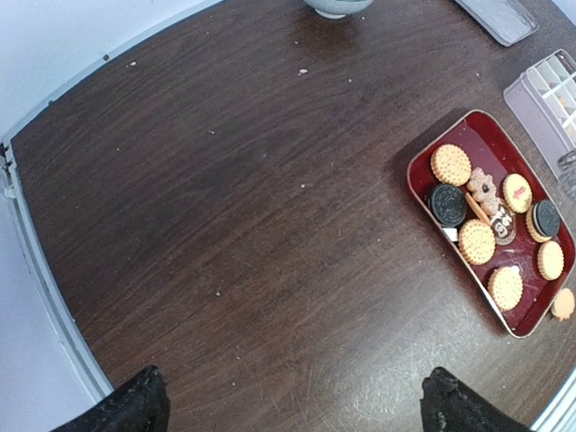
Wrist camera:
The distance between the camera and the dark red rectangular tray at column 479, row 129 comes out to 33 cm.
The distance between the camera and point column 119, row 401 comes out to 7 cm.
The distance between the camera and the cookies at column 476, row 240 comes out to 29 cm.
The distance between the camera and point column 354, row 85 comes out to 34 cm.
